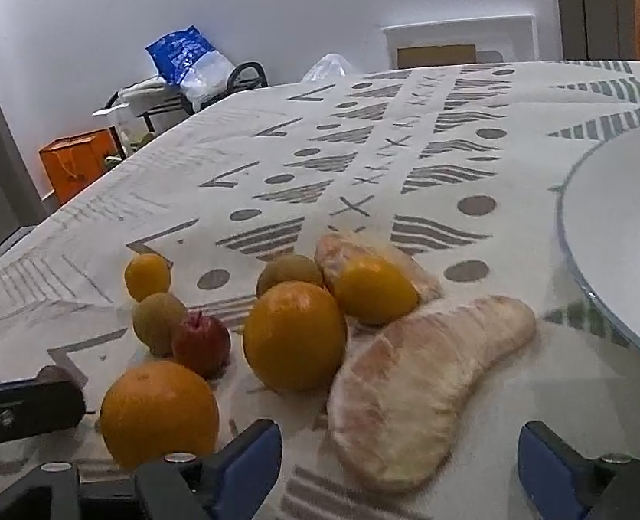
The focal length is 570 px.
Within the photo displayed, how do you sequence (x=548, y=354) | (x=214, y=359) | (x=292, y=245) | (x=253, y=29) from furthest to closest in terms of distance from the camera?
(x=253, y=29)
(x=292, y=245)
(x=214, y=359)
(x=548, y=354)

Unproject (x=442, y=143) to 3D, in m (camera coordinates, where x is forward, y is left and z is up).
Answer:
(0.340, -0.073, 0.072)

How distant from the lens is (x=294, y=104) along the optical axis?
507 mm

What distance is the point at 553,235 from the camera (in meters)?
0.236

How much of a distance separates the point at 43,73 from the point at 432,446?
2.739m

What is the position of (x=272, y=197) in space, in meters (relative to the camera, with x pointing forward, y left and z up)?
(0.332, 0.028, 0.036)

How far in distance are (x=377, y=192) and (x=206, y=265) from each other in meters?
0.097

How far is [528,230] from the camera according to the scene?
0.804 feet

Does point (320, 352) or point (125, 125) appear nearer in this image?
point (320, 352)

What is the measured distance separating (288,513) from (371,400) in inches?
1.71

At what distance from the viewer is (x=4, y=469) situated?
0.204 metres

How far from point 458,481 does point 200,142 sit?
401 mm

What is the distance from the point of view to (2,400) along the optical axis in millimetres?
172

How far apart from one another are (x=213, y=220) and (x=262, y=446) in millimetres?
218

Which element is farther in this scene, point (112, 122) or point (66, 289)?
point (112, 122)

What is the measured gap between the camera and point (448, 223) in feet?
0.869

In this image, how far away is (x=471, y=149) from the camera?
322 millimetres

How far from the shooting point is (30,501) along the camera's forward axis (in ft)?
0.254

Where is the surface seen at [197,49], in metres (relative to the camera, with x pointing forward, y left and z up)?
(1.891, 0.446, 0.738)

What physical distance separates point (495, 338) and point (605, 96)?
0.257m

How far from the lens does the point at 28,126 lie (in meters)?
2.520

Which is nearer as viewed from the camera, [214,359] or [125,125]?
[214,359]

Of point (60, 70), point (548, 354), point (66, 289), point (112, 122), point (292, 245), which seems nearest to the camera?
point (548, 354)
